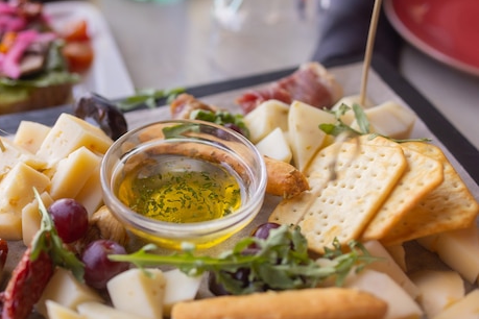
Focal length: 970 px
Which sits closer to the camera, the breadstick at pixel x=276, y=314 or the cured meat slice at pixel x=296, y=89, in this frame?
The breadstick
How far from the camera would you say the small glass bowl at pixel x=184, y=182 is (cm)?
Around 43.0 centimetres
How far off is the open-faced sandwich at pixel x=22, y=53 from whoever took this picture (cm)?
Around 56.8 centimetres
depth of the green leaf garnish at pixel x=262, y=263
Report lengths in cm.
Around 38.1 centimetres
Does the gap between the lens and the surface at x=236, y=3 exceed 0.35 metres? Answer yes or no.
Yes
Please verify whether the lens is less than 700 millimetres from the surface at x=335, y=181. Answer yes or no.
Yes
